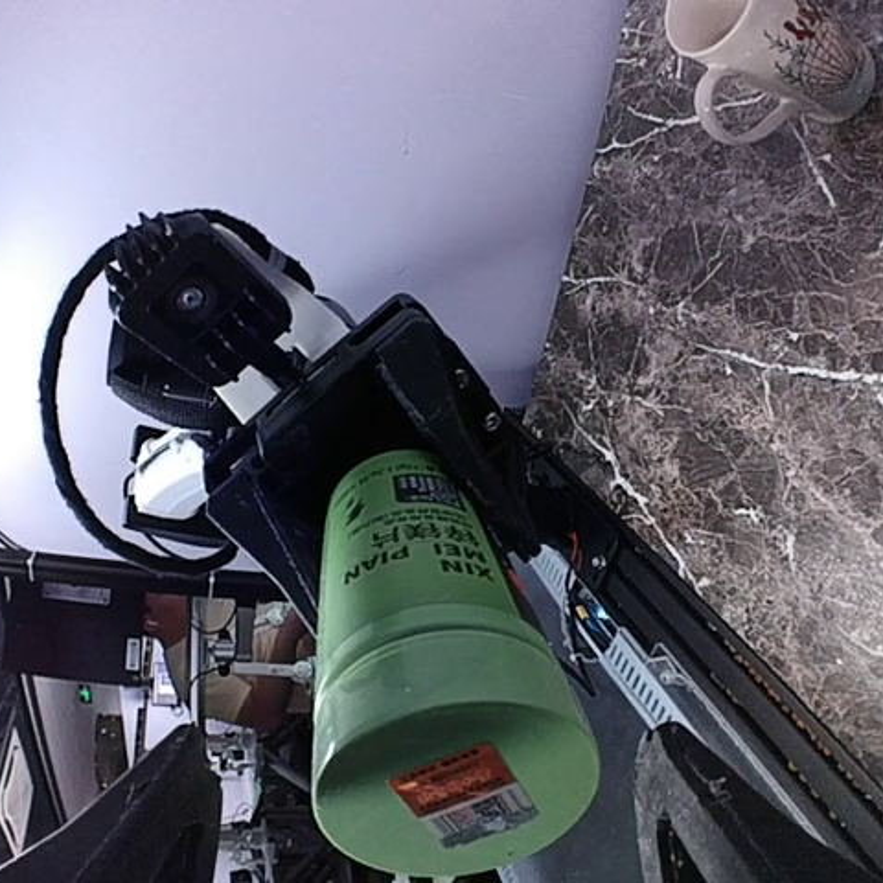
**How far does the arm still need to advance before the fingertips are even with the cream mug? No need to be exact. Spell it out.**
thirty-one centimetres

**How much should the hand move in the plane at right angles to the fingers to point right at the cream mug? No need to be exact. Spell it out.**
right by twenty-two centimetres; up by eighteen centimetres

